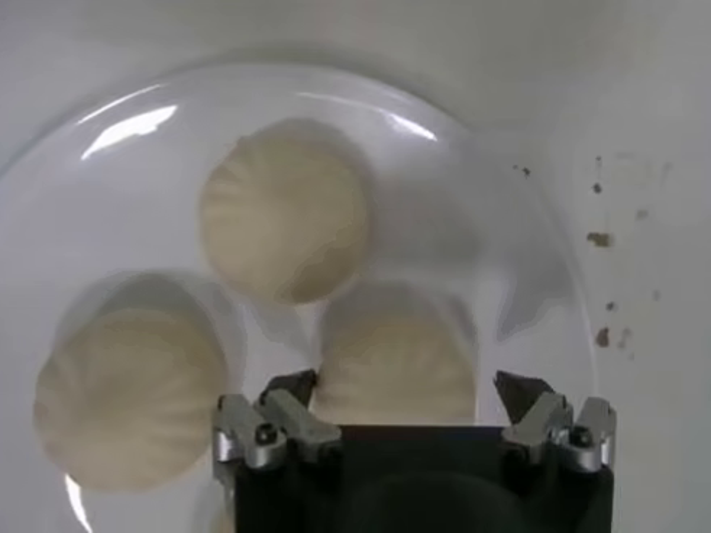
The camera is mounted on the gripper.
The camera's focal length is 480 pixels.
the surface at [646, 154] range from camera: 0.27 m.
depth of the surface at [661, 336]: 0.26 m.
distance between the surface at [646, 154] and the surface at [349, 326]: 0.20 m.
